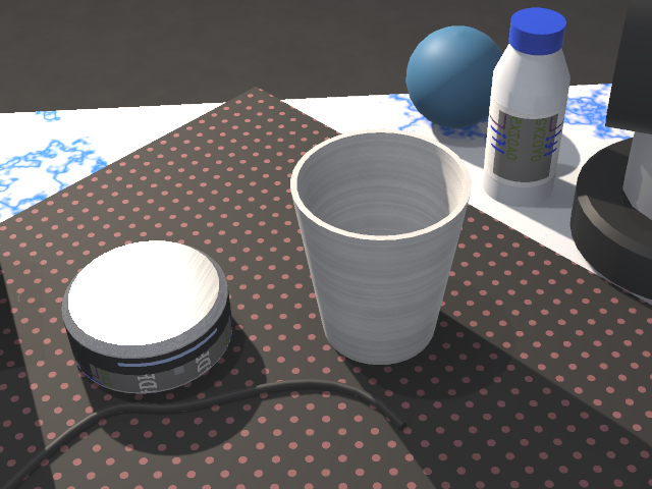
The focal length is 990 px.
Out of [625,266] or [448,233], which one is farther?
[625,266]

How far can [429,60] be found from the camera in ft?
2.06

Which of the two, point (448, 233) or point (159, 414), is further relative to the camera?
point (159, 414)

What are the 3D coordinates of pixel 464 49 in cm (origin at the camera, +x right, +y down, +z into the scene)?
(8.7, -12.3, 62.4)

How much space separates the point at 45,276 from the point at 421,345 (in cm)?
22.1

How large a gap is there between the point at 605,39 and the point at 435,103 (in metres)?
1.42

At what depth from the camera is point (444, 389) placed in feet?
1.63

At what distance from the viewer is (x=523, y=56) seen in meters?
0.55

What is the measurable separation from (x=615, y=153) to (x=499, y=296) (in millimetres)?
118

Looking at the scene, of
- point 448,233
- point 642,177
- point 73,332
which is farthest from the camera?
point 642,177

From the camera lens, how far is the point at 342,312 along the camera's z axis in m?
0.49

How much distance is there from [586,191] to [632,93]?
0.298ft

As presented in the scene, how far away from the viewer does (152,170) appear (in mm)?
642

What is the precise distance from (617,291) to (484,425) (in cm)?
12.4

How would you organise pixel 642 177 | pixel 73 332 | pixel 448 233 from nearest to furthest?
pixel 448 233
pixel 73 332
pixel 642 177

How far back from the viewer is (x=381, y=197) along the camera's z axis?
0.52 metres

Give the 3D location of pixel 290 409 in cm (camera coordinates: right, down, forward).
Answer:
(-1.7, 8.2, 49.1)

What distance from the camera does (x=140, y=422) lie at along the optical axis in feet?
1.60

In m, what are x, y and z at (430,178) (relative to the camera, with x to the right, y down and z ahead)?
(0.053, -0.033, 0.501)

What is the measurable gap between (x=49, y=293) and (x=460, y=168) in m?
0.24

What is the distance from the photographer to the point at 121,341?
48.0cm

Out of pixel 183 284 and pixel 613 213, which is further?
pixel 613 213

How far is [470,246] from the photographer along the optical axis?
578 millimetres
